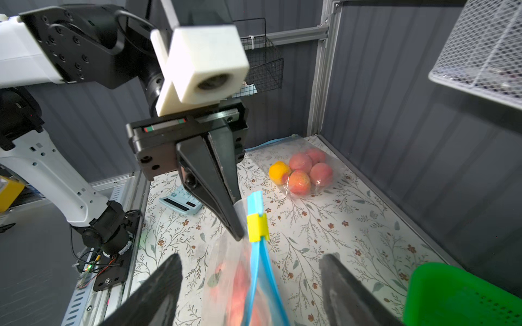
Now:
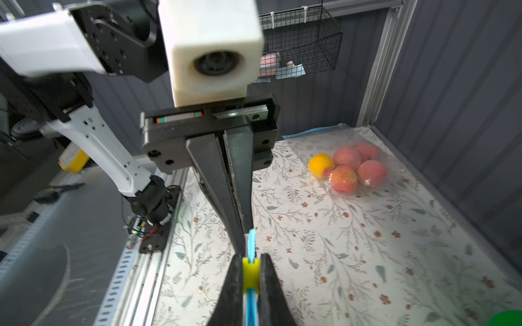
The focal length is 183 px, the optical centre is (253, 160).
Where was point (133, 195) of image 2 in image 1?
[87, 224]
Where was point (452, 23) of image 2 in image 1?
[361, 53]
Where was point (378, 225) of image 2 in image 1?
[331, 218]
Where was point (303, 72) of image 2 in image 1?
[255, 91]
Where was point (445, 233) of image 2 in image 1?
[380, 215]
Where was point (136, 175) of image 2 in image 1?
[91, 202]
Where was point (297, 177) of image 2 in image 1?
[259, 186]
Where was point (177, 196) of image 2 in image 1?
[138, 221]
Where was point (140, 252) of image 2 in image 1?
[95, 290]
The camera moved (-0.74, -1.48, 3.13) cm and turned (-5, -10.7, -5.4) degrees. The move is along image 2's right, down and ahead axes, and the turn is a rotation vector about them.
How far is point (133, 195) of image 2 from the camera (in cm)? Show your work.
In image 1: (87, 224)
Lens distortion: small
With the camera's turn undone = (87, 224) rotated by (5, 10.7, 5.4) degrees = (140, 188)
Shift in x = 140 − 133 = 7 px, too small to triangulate
Depth ≈ 43.3 cm
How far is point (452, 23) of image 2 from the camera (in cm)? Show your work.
In image 1: (361, 53)
Lens distortion: small, but non-square pixels can throw off triangulation
Depth ≈ 40.9 cm
